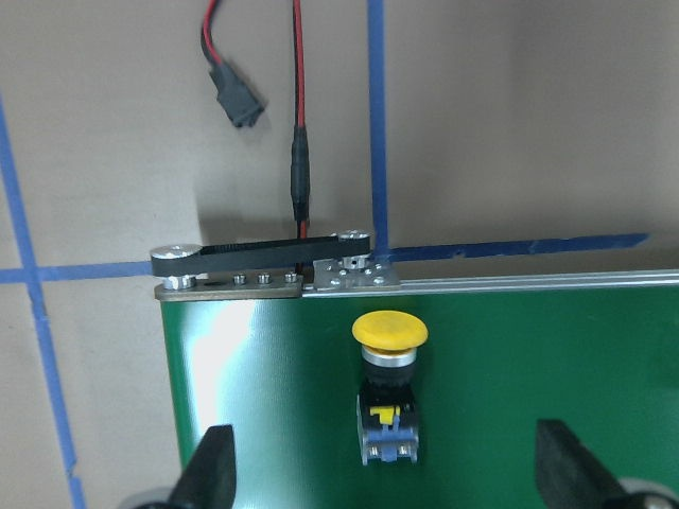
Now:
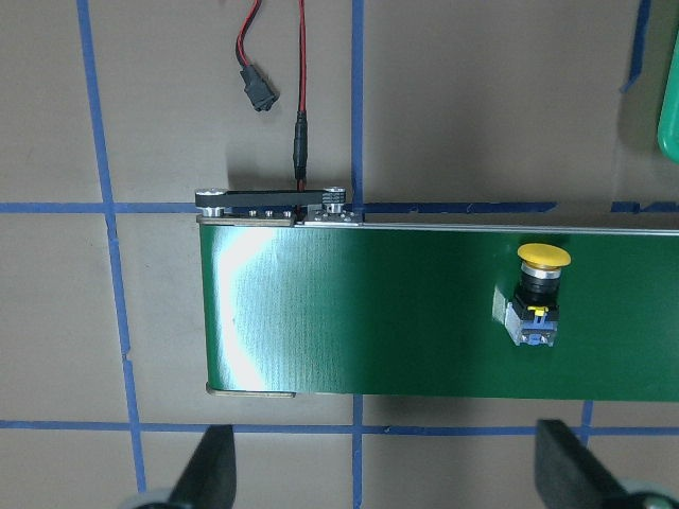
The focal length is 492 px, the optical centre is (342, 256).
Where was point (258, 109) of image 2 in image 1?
[238, 125]
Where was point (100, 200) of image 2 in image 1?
[17, 265]
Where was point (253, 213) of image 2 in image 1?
[239, 280]
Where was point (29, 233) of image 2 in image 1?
out of view
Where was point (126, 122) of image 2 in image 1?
[48, 153]
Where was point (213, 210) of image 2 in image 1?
[180, 280]
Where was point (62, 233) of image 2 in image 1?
out of view
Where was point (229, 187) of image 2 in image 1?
[202, 238]
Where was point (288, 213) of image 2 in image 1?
[291, 277]
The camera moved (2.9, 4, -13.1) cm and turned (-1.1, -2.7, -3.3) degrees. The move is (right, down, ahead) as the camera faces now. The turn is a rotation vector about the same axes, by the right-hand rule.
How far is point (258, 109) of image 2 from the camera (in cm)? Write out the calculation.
Match in image 1: (238, 125)
Lens distortion: small
With the camera's turn undone = (238, 125) rotated by (1.1, 2.7, 3.3) degrees = (269, 111)
Shift in x = 269 - 258 = 11 px
Pixels from centre = 269 - 342 = -73 px
Depth = (focal length · move right - pixels from centre · move ahead) / shift = (492 · 2.9 - (-73) · (-13.1)) / 11 = (1426.8 - 956.3) / 11 = 470.5 / 11 = 42.8 cm
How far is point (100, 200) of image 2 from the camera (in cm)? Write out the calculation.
Match in image 1: (17, 265)
Lens distortion: small
With the camera's turn undone = (17, 265) rotated by (1.1, 2.7, 3.3) degrees = (50, 238)
Shift in x = 50 - 100 = -50 px
Pixels from centre = 50 - 342 = -292 px
Depth = (focal length · move right - pixels from centre · move ahead) / shift = (492 · 2.9 - (-292) · (-13.1)) / (-50) = (1426.8 - 3825.2) / (-50) = -2398.4 / (-50) = 48.0 cm
